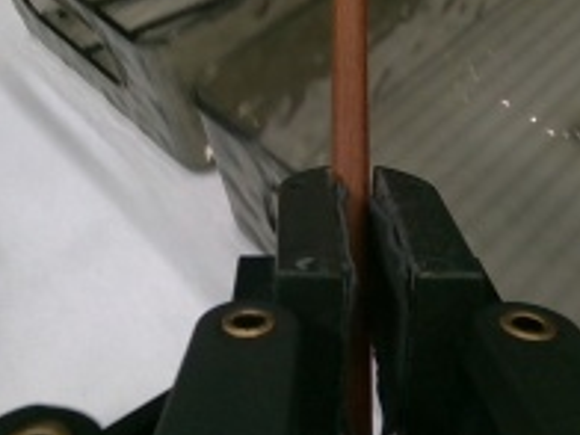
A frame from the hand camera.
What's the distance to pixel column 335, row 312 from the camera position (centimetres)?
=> The range from the camera to pixel column 335, row 312 is 7.4 centimetres.
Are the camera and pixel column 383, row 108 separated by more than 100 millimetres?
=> Yes.
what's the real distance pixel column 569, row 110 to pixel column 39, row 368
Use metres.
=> Pixel column 39, row 368 lies at a distance from pixel column 569, row 110 of about 0.234 metres.
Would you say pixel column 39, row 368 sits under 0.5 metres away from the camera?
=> Yes.
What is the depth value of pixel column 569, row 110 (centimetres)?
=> The distance between the lens and pixel column 569, row 110 is 27.0 centimetres.
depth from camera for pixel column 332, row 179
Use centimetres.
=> The depth of pixel column 332, row 179 is 9.9 centimetres.
